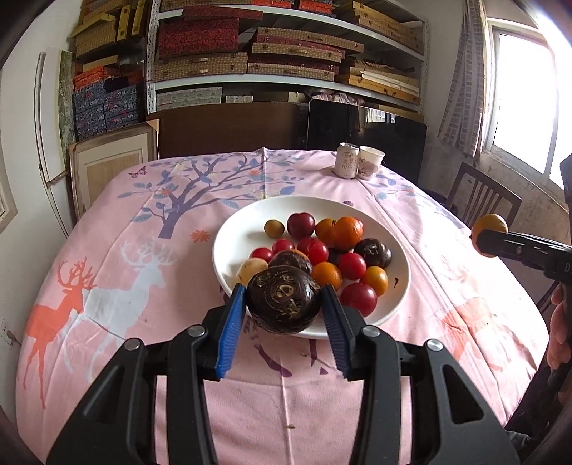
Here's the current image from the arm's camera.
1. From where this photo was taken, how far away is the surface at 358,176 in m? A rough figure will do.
0.59 m
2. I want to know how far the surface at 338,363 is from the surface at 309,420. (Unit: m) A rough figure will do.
0.12 m
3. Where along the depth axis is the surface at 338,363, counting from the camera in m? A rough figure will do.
0.08 m
